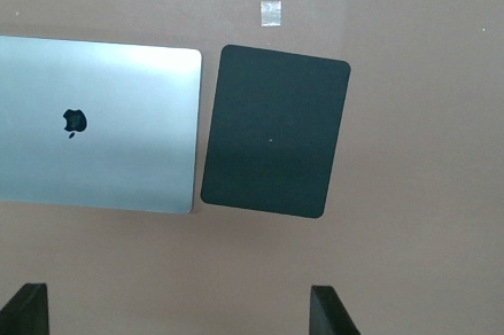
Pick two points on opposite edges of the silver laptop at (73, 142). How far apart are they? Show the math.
Real size ~ 20.7 cm
Edges: (69, 203), (80, 41)
Apparent size = sqrt((80 - 69)**2 + (203 - 41)**2) = 162 px
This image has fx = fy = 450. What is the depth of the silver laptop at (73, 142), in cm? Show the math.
Distance = focal length * real size / apparent size = 450 * 20.7 / 162 = 57.5 cm
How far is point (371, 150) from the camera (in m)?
0.573
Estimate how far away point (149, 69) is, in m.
0.548
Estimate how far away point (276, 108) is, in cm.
56.4
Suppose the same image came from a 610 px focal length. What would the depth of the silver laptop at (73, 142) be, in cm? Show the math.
Distance = focal length * real size / apparent size = 610 * 20.7 / 162 = 77.9 cm
